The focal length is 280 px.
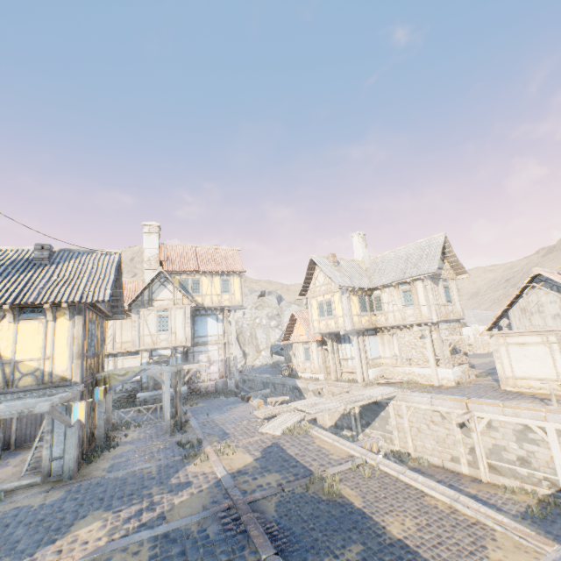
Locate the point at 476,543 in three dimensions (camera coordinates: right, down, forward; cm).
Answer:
(354, 474, 506)

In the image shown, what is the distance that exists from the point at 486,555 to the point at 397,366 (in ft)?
54.9

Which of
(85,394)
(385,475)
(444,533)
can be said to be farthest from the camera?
(85,394)

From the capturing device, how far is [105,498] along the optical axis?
25.7ft

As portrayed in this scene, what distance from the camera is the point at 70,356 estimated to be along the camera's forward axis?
33.2ft

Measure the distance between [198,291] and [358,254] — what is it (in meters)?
14.0

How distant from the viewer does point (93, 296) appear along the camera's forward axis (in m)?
10.5

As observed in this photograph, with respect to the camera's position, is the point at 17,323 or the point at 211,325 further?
the point at 211,325

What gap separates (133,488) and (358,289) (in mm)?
16752

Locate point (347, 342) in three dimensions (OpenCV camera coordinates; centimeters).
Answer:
(542, 500, 2269)

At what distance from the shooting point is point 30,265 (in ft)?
38.1

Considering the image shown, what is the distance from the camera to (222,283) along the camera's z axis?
955 inches

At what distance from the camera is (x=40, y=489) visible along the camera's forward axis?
8727 mm

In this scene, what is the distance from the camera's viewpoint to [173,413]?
16.2m

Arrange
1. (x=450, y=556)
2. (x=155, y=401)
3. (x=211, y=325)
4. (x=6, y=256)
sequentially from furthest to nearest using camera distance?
(x=211, y=325) → (x=155, y=401) → (x=6, y=256) → (x=450, y=556)

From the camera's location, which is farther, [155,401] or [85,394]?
[155,401]

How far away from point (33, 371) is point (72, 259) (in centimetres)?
513

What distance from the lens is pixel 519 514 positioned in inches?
402

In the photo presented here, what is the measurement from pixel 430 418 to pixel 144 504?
1396cm

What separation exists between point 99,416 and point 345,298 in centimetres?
1575

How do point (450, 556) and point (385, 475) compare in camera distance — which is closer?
point (450, 556)

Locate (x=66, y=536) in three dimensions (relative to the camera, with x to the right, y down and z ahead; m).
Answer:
(-4.84, 5.77, 6.33)

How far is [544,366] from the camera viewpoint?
550 inches
